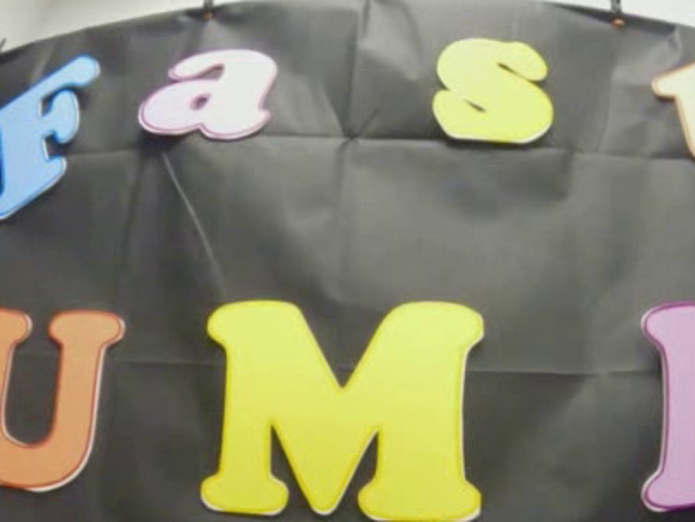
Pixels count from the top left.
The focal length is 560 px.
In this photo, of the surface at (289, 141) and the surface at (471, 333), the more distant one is the surface at (289, 141).
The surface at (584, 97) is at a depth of 32.9 in.
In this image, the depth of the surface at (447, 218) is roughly 29.8 in.
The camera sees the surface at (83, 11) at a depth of 44.9 in.
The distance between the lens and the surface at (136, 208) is 31.3 in.
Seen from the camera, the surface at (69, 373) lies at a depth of 27.0 in.
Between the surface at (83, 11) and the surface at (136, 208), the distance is 32.4 in.
